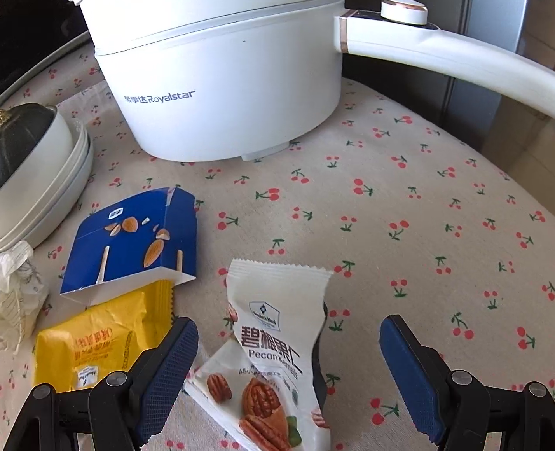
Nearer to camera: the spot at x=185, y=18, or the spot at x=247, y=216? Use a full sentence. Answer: Comparing how far the spot at x=185, y=18 and the spot at x=247, y=216 are from the camera, the nearer is the spot at x=185, y=18.
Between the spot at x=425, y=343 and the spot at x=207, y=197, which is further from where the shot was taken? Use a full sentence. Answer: Of the spot at x=207, y=197 and the spot at x=425, y=343, the more remote from the camera is the spot at x=207, y=197.
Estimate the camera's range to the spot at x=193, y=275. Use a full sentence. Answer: Along the camera's viewing axis, the spot at x=193, y=275 is 6.0 inches out.
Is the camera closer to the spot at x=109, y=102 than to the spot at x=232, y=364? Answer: no
